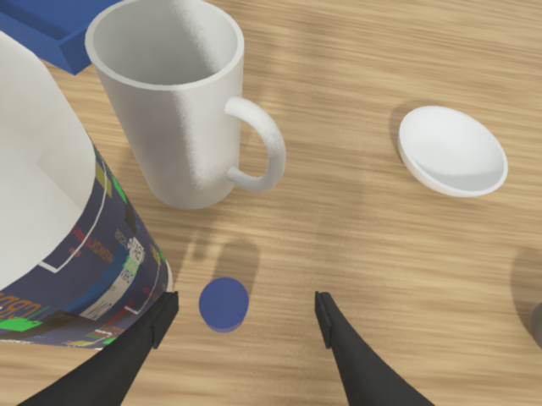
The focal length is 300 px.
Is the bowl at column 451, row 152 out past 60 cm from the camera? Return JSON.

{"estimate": false}

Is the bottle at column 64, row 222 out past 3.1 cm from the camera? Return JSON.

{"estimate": true}

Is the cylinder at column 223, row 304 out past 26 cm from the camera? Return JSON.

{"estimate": false}

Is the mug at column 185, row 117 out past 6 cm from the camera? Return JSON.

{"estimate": true}

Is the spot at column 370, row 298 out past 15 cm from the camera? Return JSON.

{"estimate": true}

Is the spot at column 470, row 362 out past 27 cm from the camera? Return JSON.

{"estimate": false}

